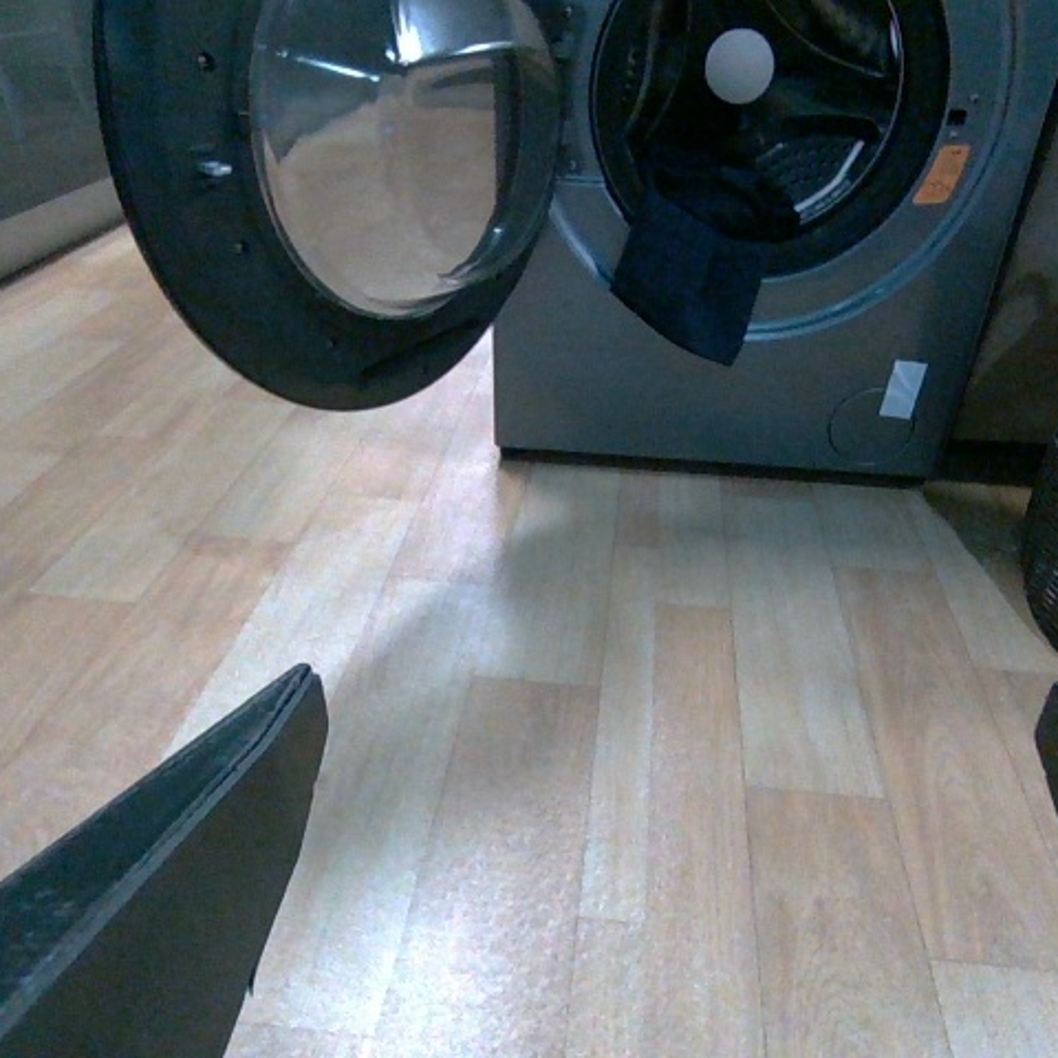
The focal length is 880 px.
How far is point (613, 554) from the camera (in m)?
1.069
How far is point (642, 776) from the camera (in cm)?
78.2
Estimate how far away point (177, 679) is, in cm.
84.4
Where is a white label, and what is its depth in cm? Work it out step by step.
Position in the image: (898, 406)
Opposite edges: (895, 418), (911, 363)
Size in pixels = sqrt((911 - 895)**2 + (418 - 363)**2) = 57 px
True size ~ 7.4 cm
Distance from the camera = focal length * true size / size in pixels = 880 * 7.4 / 57 = 114.2 cm
